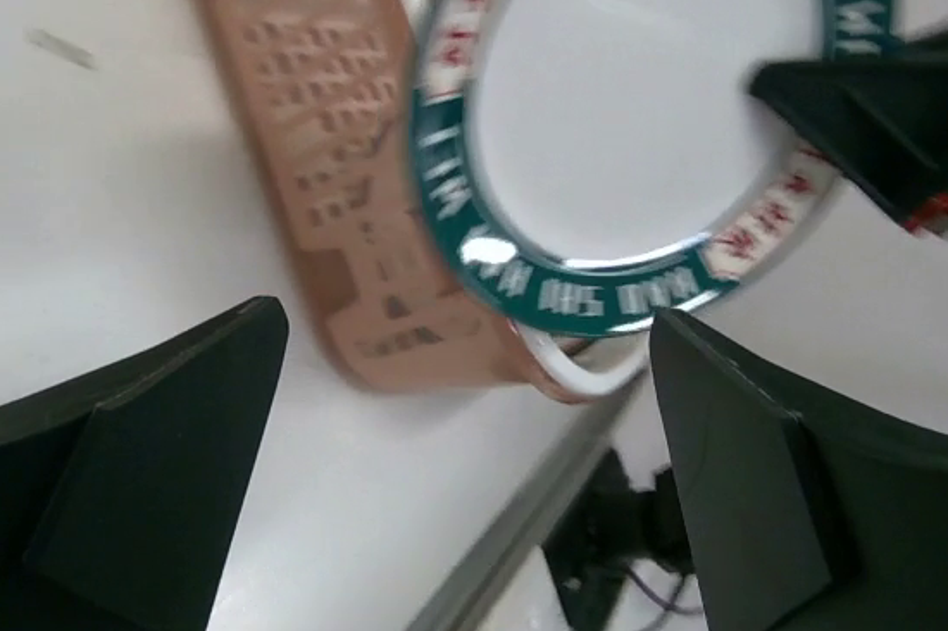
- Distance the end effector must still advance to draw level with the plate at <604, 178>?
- That'd be 0.106 metres.
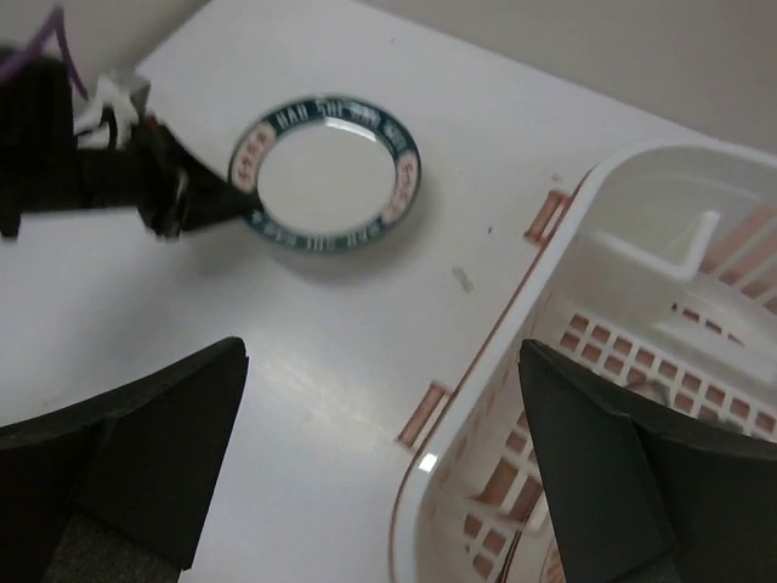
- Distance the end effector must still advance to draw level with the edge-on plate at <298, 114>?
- That'd be 0.408 metres.
